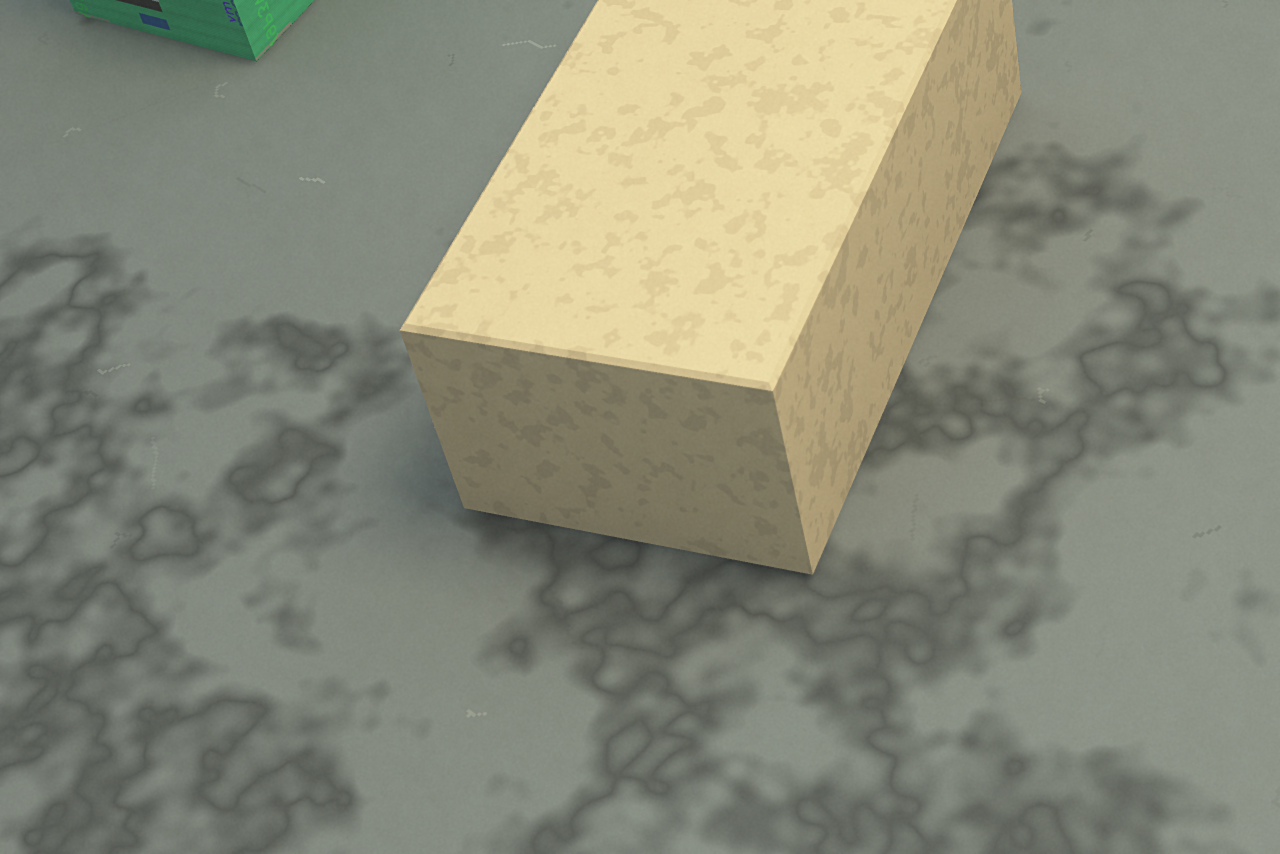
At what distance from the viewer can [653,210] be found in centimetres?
38.0

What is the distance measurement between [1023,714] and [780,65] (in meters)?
0.109

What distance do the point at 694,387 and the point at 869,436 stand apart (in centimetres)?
4.7

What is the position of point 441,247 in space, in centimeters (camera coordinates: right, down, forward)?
(-3.5, -3.1, 44.6)

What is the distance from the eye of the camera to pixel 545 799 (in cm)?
36.3

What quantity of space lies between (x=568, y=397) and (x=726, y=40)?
7.0cm

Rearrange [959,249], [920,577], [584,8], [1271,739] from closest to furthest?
[1271,739], [920,577], [959,249], [584,8]

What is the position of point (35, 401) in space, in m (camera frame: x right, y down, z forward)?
(-0.104, -0.004, 0.439)

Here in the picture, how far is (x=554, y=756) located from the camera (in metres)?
0.367

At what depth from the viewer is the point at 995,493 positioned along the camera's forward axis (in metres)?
0.385

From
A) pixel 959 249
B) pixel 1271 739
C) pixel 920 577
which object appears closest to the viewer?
pixel 1271 739

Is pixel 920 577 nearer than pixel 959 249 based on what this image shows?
Yes

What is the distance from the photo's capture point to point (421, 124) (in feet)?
1.544

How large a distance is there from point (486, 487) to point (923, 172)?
0.084 metres

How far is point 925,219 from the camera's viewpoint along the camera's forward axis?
15.91 inches

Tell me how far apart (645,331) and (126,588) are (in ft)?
0.330

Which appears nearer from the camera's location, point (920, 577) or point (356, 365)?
point (920, 577)

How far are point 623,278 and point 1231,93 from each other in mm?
127

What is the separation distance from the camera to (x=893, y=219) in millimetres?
389

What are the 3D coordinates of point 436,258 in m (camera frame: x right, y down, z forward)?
(-0.035, -0.029, 0.445)

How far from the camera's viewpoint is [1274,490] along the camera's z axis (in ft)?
1.232

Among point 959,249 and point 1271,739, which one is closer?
point 1271,739

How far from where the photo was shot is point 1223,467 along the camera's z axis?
0.380 m
